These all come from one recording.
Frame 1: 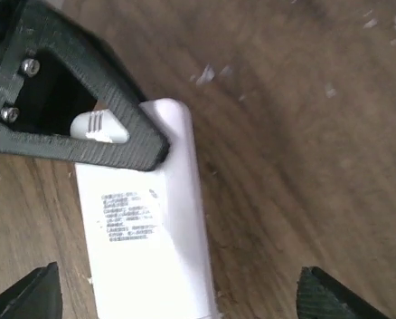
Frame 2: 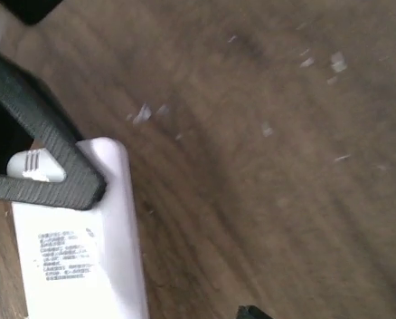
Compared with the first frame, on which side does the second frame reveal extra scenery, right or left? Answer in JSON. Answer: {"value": "right"}
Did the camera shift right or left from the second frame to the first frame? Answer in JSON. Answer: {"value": "left"}
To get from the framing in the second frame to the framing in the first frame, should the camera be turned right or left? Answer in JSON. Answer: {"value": "left"}
